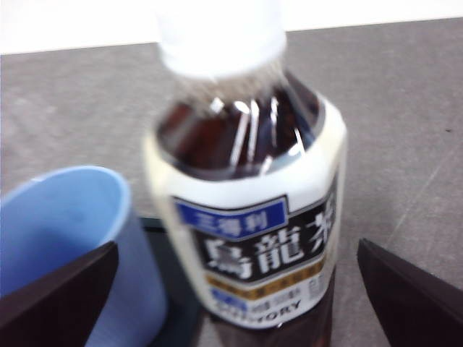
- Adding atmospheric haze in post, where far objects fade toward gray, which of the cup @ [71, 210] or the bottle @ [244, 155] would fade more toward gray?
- The cup
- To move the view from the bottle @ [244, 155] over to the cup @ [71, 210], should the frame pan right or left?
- Left
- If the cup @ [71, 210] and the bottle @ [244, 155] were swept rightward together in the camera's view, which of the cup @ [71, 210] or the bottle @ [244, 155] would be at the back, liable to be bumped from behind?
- The cup
